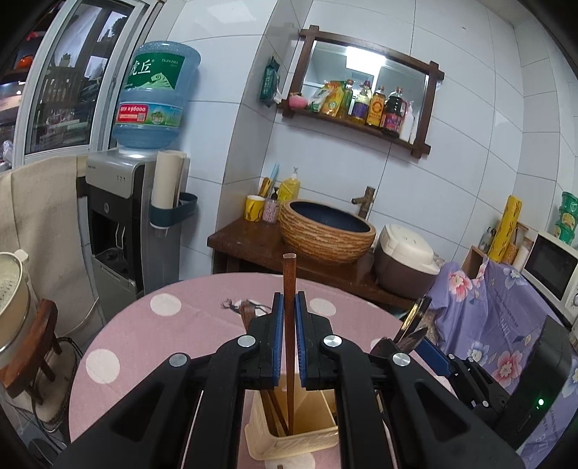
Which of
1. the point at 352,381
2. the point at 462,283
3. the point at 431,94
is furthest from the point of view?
the point at 431,94

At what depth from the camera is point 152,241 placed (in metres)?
0.664

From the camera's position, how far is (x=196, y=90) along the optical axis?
634mm

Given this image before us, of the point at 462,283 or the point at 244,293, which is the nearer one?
the point at 244,293

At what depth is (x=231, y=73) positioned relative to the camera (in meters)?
0.594

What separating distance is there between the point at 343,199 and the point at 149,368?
1031 mm

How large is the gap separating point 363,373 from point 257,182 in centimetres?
110.7

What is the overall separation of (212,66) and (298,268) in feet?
2.648

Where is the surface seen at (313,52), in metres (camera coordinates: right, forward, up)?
(0.123, 0.826, 0.979)

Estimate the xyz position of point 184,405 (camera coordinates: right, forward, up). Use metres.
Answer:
(-0.032, 0.049, -0.050)

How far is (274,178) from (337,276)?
591 millimetres

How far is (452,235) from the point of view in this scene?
3.266ft

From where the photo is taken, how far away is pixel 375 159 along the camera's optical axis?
96.7 cm

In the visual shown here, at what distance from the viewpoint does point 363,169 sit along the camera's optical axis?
0.995 meters

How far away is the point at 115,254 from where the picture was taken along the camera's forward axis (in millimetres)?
704

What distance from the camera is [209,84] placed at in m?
0.619

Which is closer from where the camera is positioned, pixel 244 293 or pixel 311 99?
pixel 244 293
